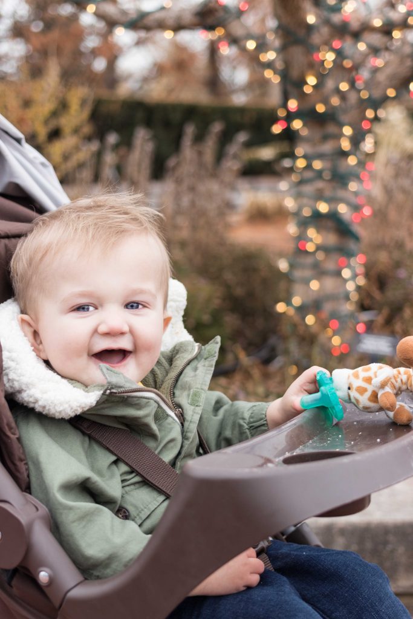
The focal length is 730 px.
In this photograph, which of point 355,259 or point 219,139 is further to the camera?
point 219,139

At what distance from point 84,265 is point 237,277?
366cm

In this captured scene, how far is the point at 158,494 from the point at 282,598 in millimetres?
318

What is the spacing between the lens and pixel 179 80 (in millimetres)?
23750

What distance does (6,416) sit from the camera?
1.40 m

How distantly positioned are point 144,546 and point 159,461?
0.72ft

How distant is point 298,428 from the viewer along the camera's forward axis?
4.75ft

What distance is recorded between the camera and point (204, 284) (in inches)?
187

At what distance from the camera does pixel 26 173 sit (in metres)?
1.97

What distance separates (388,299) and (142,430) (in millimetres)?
3220

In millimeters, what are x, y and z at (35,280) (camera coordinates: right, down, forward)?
(-370, -64, 1593)

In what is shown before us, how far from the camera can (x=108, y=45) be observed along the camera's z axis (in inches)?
535

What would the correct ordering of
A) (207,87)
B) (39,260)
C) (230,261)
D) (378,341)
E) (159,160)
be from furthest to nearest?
1. (207,87)
2. (159,160)
3. (230,261)
4. (378,341)
5. (39,260)

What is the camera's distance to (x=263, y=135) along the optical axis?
16938mm

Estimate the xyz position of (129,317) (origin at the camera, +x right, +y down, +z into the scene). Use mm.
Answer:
(-167, 16, 1580)

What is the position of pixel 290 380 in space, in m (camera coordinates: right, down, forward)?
(0.43, 0.36, 3.77)

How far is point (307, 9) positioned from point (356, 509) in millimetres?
3038

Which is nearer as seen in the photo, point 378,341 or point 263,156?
point 378,341

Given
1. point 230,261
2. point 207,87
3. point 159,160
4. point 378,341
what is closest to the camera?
point 378,341

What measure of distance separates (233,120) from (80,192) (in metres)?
11.3

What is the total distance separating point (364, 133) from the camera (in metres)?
4.15

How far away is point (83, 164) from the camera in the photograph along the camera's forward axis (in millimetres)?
9305

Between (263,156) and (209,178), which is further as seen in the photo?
(263,156)
